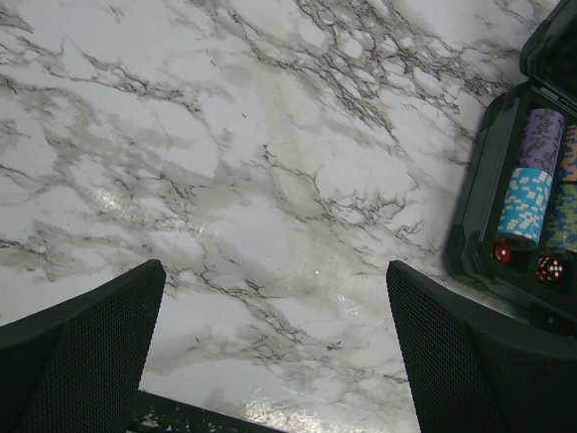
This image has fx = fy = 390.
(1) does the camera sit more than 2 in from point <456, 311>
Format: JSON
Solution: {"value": true}
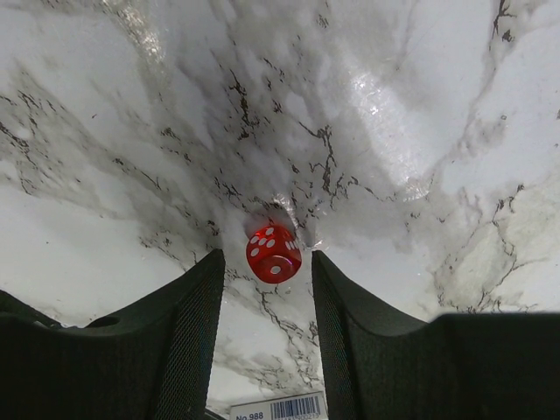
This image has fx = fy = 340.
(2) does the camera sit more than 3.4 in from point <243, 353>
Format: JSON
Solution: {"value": true}
